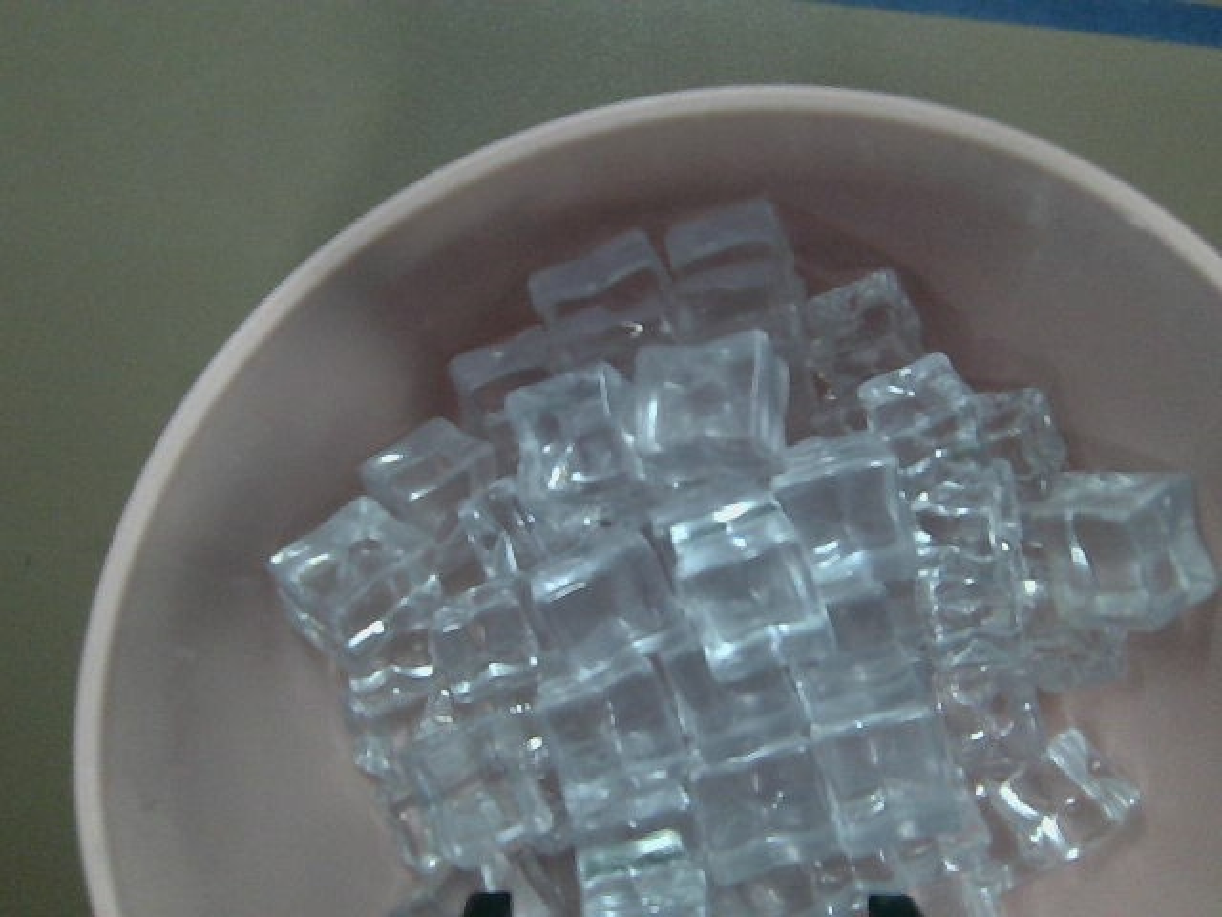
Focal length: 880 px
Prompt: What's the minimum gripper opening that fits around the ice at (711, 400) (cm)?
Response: 2.8 cm

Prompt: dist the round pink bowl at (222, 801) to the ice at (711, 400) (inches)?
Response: 4.4 in

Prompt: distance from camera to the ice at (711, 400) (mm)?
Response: 159 mm

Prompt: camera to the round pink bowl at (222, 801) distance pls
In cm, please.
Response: 15.5 cm

